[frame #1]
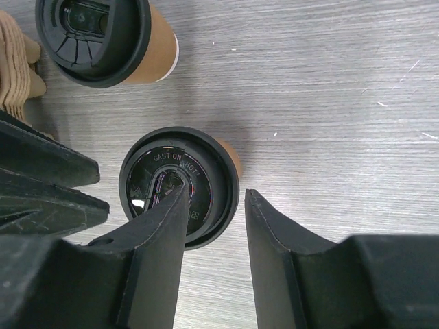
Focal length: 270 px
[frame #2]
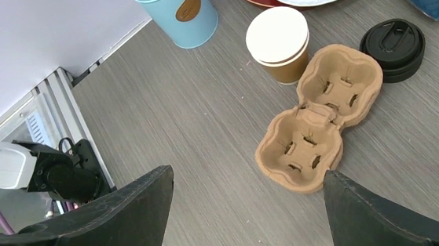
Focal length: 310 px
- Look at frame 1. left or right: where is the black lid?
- Left
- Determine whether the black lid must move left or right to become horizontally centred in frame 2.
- Left
